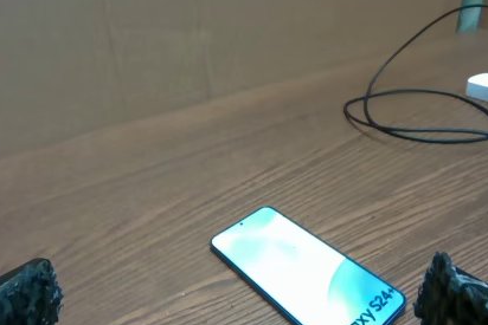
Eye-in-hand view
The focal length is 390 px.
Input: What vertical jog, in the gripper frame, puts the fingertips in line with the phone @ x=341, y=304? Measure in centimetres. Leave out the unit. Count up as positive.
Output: -15.5
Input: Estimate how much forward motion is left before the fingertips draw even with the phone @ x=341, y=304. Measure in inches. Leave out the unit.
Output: 5.1
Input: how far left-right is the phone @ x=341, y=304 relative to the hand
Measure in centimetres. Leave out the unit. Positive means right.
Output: 7.0
